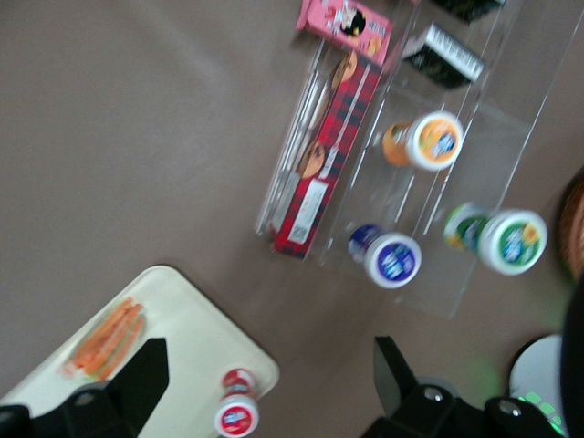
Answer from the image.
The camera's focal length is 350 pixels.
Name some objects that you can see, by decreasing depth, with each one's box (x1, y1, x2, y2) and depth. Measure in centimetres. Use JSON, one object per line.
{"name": "clear plastic organizer", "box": [256, 0, 583, 318], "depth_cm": 52.2}
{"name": "red white bottle", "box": [214, 369, 259, 438], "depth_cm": 46.7}
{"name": "pink snack box", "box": [297, 0, 392, 66], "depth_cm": 41.6}
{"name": "red plaid cookie box", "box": [270, 52, 381, 258], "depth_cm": 39.9}
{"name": "purple bottle with white cap", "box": [349, 224, 422, 288], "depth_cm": 36.2}
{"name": "black box", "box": [402, 24, 485, 89], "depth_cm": 36.1}
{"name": "orange bottle with white cap", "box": [382, 111, 464, 172], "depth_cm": 34.7}

